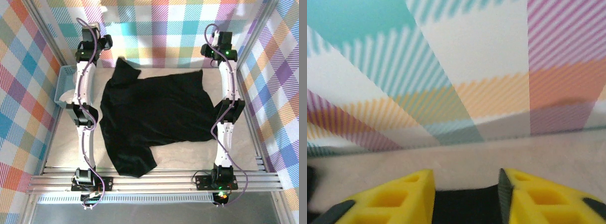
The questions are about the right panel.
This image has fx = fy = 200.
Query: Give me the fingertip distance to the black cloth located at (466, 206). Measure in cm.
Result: Looks like 24.3 centimetres.
